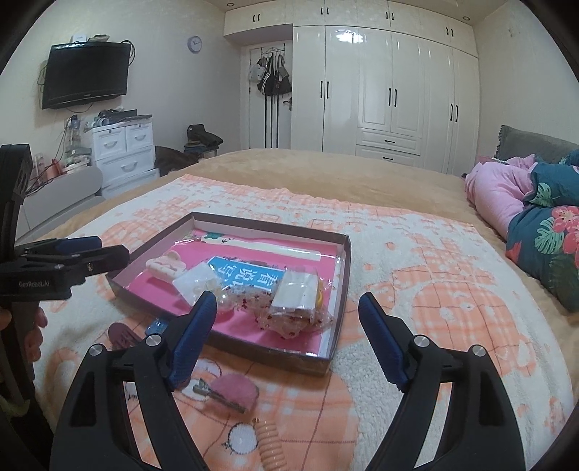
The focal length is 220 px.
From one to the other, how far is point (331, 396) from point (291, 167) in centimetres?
93.8

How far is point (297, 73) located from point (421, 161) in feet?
5.859

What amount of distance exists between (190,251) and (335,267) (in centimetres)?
23.8

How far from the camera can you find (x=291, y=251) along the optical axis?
362 millimetres

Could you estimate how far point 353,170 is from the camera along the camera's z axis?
1.010 metres

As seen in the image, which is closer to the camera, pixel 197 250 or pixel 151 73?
pixel 197 250

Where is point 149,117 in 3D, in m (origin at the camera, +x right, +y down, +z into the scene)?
(-1.049, -0.914, 1.265)

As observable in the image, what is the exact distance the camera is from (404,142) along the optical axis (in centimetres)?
212.3

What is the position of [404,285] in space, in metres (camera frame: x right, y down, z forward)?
(0.168, 0.068, 0.283)

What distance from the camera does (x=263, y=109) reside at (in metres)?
2.910

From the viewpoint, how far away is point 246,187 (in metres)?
0.656

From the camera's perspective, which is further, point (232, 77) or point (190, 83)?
point (232, 77)

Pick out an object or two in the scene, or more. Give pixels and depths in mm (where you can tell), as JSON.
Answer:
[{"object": "larger clear packet", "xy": [296, 290]}, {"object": "peach coil hair tie", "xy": [271, 440]}, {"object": "pink fluffy clip", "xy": [231, 392], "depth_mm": 135}]

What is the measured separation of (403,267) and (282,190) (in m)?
0.391

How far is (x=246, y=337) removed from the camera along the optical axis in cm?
21.6

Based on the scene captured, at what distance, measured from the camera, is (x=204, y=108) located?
88.86 inches

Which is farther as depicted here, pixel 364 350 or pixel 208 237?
pixel 208 237

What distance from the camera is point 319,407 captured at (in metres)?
0.147
